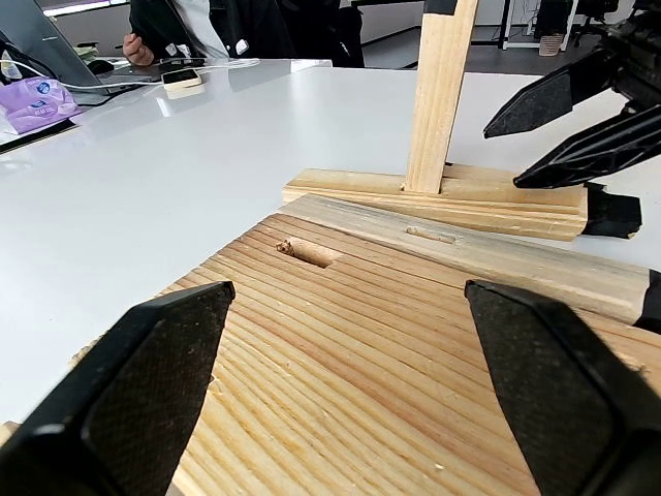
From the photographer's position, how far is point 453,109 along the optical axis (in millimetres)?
187

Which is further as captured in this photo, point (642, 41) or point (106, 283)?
point (106, 283)

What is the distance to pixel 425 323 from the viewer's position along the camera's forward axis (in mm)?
138

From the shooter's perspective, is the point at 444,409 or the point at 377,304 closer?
the point at 444,409

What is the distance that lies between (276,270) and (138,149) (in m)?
0.372

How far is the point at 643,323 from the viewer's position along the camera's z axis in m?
0.132

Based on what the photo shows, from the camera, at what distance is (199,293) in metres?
0.081

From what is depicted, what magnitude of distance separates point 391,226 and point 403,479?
0.136 meters

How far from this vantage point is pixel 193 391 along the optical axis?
0.073 m

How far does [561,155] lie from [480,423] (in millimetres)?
141

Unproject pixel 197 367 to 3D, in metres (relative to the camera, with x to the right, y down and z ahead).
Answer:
(-0.034, 0.024, 0.076)

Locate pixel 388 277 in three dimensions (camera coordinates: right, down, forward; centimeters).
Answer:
(2.5, 0.5, 16.1)

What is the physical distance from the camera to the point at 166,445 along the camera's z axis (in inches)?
2.47

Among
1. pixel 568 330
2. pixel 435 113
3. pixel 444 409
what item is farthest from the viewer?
pixel 435 113

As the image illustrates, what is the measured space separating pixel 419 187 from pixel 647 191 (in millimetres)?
175

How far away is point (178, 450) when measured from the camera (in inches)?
2.64

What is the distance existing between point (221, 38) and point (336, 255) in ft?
3.597

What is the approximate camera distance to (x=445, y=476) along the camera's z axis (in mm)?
96

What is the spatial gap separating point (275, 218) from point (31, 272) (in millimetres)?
195

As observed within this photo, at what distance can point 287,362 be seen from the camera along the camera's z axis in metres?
0.130

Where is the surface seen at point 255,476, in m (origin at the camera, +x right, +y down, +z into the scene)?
(-0.027, 0.067, 0.101)

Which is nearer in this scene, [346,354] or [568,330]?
[568,330]

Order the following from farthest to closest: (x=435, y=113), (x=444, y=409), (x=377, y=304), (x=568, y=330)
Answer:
(x=435, y=113) > (x=377, y=304) > (x=444, y=409) > (x=568, y=330)
